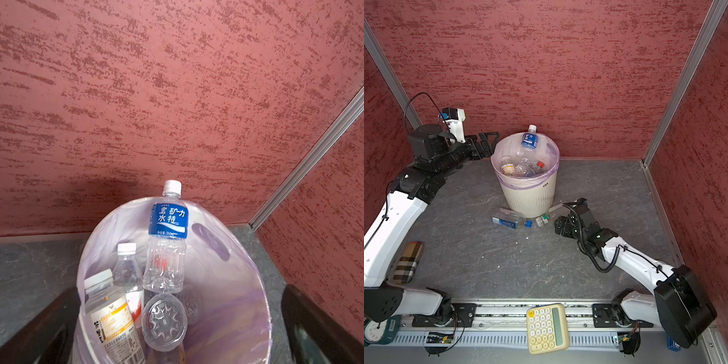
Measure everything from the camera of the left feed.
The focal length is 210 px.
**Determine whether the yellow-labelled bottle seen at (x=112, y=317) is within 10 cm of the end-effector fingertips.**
No.

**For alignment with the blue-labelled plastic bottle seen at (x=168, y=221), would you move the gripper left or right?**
Should be left.

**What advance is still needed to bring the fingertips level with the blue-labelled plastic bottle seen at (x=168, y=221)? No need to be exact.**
19 cm forward.

